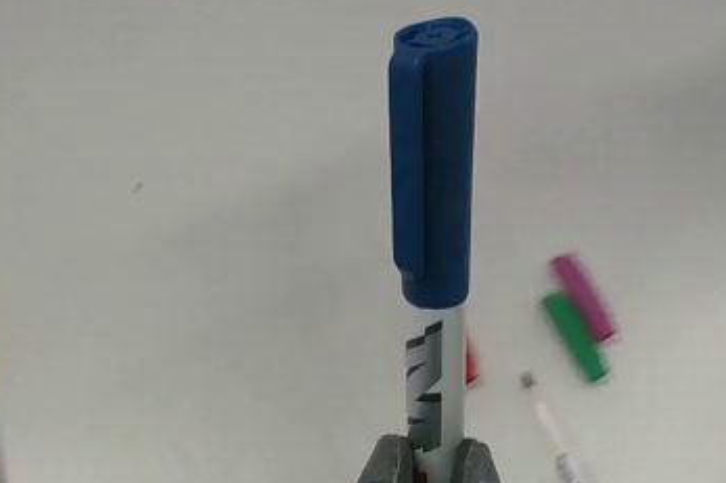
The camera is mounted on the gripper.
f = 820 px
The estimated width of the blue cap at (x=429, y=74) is 1.1 cm.
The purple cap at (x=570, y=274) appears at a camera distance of 36.5 cm.
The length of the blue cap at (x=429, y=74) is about 4.1 cm.
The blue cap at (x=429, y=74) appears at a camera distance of 10.7 cm.
